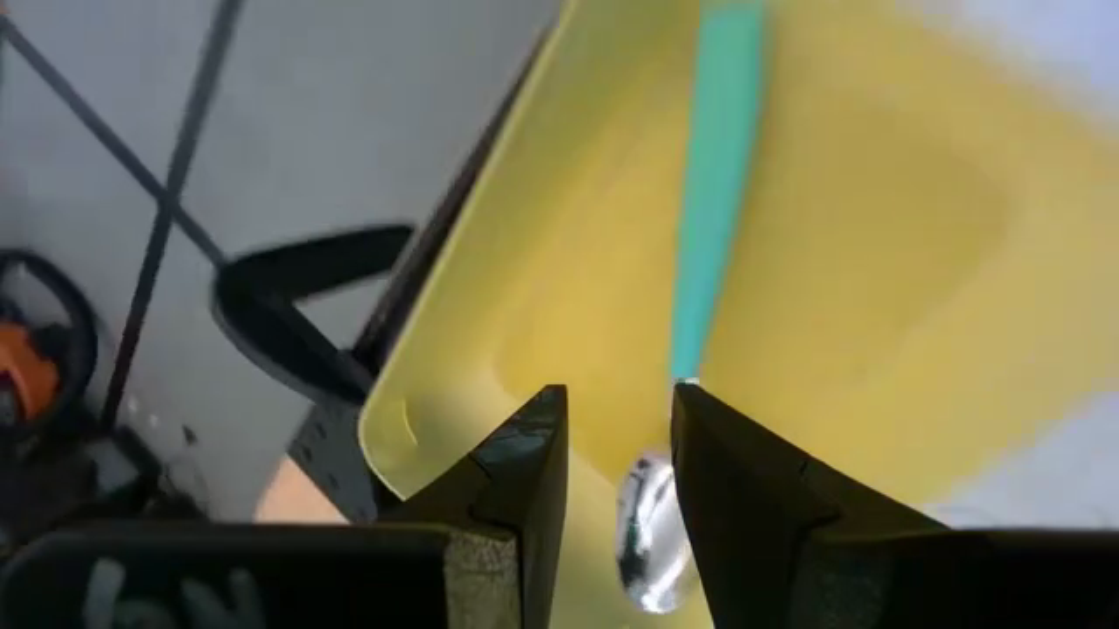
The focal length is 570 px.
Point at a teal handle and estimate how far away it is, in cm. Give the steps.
Location: (728, 49)
Opposite edges: (684, 187), (744, 193)
Size in pixels = sqrt((744 - 684)^2 + (193 - 187)^2) = 60 px
True size ≈ 1.8 cm
Distance from the camera = focal length * true size / size in pixels = 570 * 1.8 / 60 = 17.1 cm
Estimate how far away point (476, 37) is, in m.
1.094
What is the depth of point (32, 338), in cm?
208.7
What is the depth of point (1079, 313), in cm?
15.2
